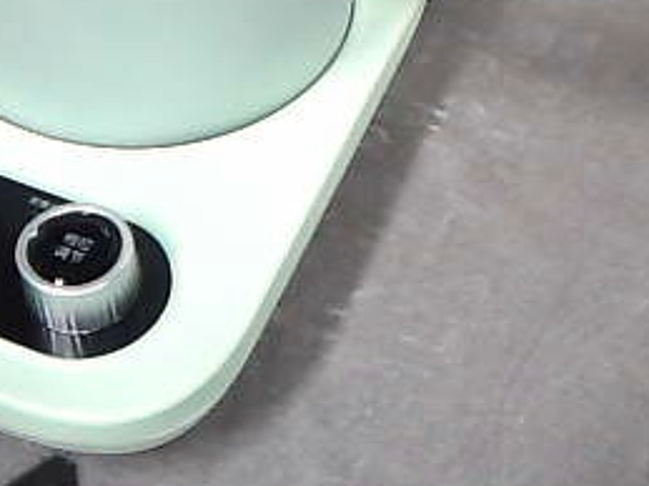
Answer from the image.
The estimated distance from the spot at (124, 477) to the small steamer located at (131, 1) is 14.9 cm.
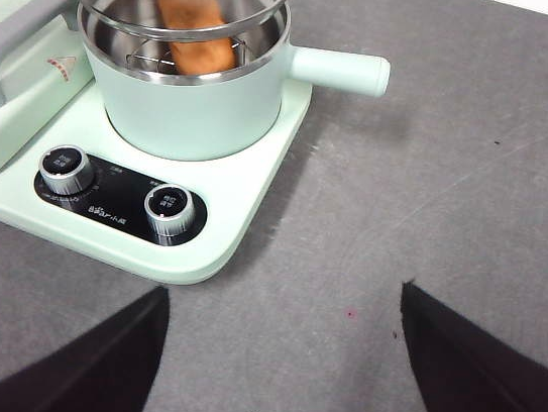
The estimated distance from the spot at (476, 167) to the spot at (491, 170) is 1.5 cm.
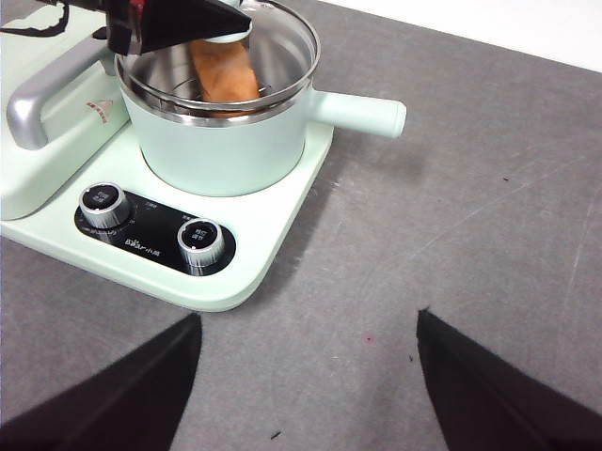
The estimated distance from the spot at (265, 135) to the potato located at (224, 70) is 6.4 cm.
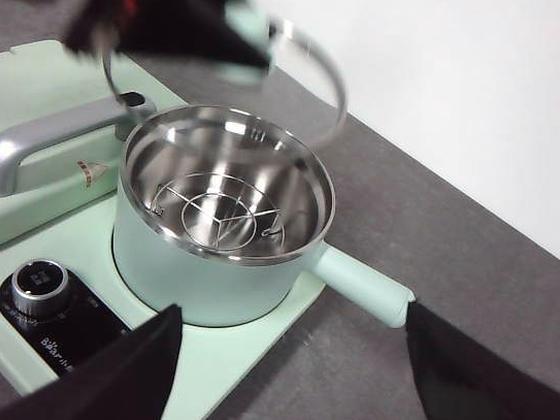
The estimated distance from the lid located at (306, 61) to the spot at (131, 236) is 50.8 cm.
